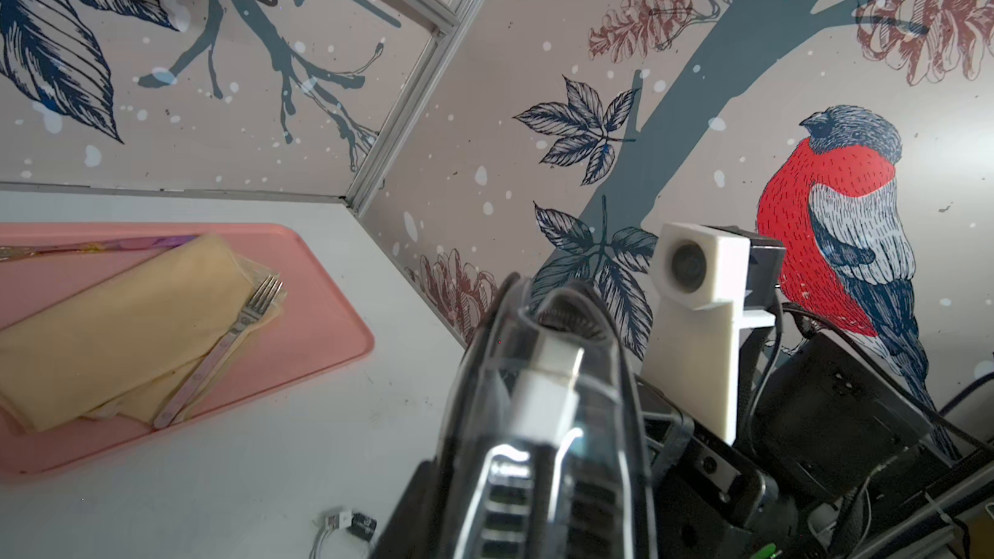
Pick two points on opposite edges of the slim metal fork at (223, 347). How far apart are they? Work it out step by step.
Physical size ≈ 21.7 cm
Opposite edges: (161, 428), (278, 278)
Size in pixels = √((278 - 161)² + (428 - 278)²) = 190 px
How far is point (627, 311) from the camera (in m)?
0.706
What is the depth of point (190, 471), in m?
0.372
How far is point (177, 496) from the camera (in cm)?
35.4
